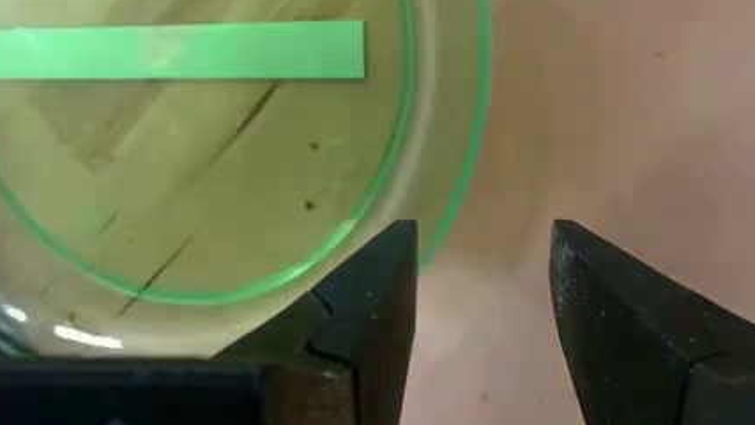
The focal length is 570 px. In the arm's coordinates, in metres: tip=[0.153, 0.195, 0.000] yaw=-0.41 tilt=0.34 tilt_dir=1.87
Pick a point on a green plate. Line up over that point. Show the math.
Green plate: at (181, 54)
Going straight down, the gripper lands at: (499, 231)
Error right in the picture ≈ -0.074 m
Error up in the picture ≈ 0.039 m
Picture right, in the arm's axes = (cos(yaw), sin(yaw)) = (cos(-0.41), sin(-0.41)) = (0.917, -0.399)
Picture up, in the arm's axes = (-sin(yaw), cos(yaw)) = (0.399, 0.917)
Move = error right * picture right + error up * picture up = -0.074 * (0.917, -0.399) + 0.039 * (0.399, 0.917) = (-0.052, 0.065) m
Target = tip + move = (0.153, 0.195) + (-0.052, 0.065) = (0.101, 0.260) m
Distance to move = sqrt((-0.052)^2 + 0.065^2) = 0.083 m
Already lined up (within 0.02 m)? 0.083 >= 0.02, so no
